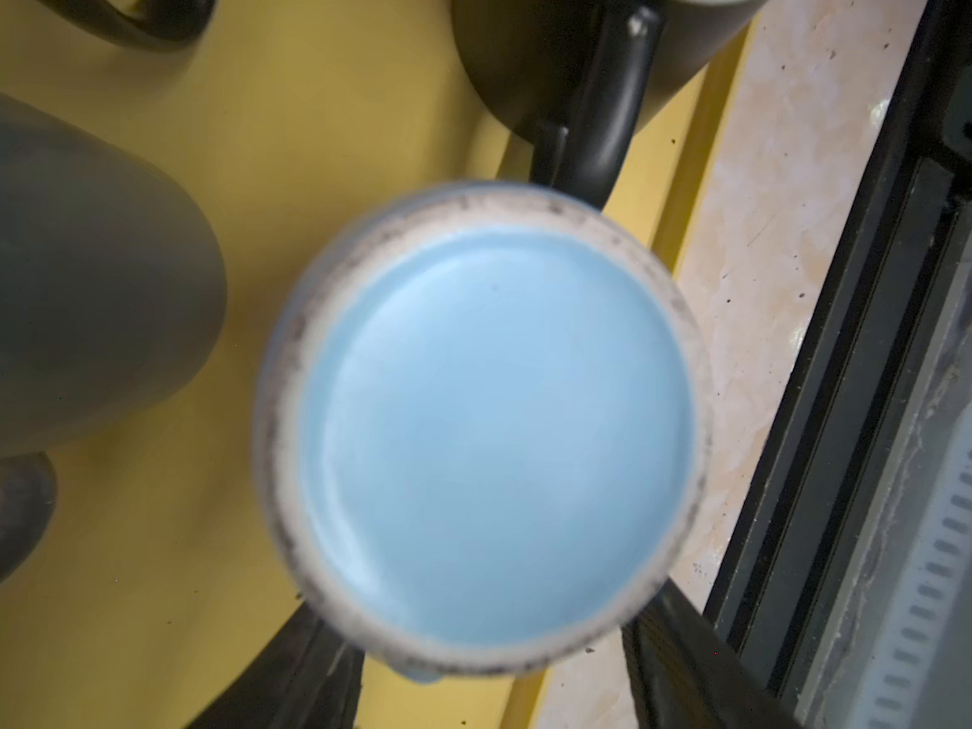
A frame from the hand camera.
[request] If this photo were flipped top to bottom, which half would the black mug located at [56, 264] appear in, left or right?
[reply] left
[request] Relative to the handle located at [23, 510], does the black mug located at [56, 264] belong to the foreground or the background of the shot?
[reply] the foreground
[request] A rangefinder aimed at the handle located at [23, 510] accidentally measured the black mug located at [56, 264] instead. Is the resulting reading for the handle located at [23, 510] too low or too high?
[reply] too low
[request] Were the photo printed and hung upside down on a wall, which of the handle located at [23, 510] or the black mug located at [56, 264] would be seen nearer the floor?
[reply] the black mug
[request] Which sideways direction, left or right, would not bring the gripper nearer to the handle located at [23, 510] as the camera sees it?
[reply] right
